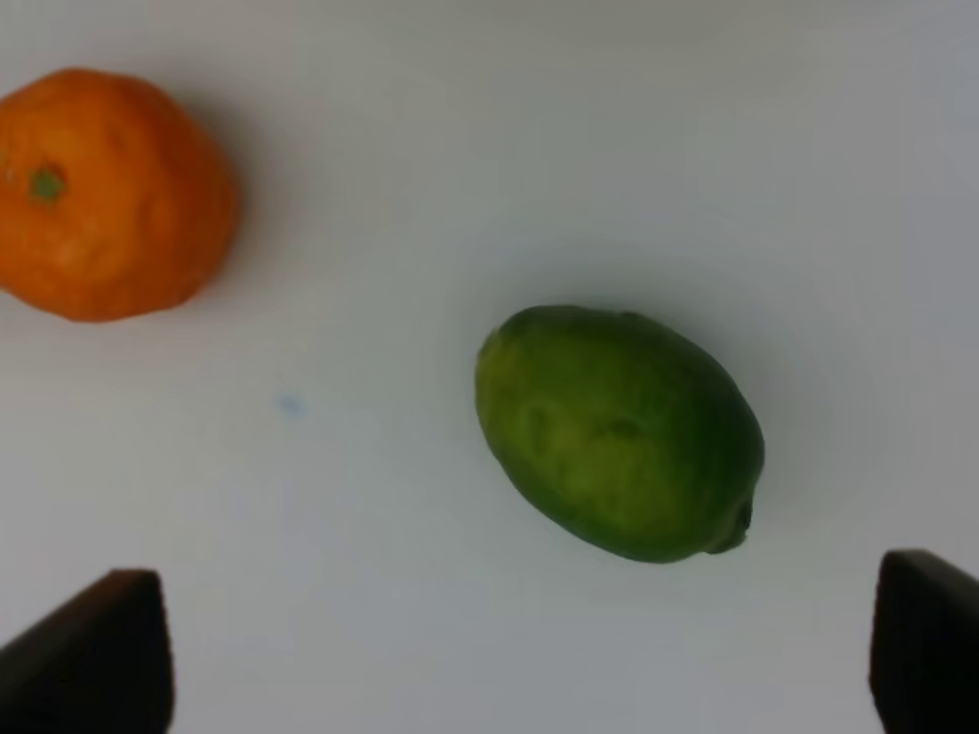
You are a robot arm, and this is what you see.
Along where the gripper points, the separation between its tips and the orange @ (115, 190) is 14.2 cm.
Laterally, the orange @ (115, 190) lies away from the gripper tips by 10.0 cm left.
